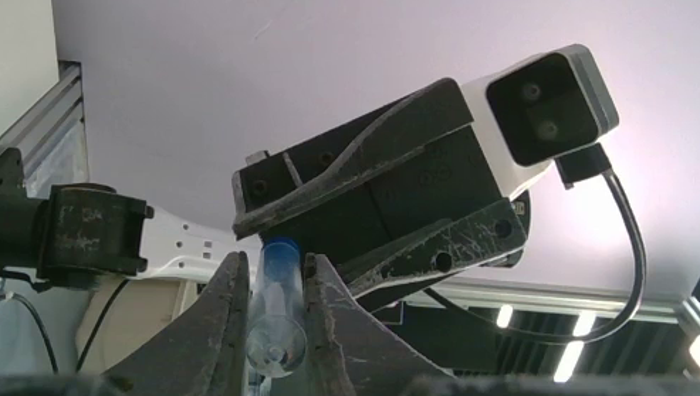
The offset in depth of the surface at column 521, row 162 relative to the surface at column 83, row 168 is -0.51m.
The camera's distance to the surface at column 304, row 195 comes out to 0.21m.
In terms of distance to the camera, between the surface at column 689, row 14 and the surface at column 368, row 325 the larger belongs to the surface at column 689, row 14.
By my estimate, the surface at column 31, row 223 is 0.48m from the camera.
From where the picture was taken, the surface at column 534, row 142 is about 0.27m away.
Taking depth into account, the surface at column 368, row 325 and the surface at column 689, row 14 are 0.82m apart.
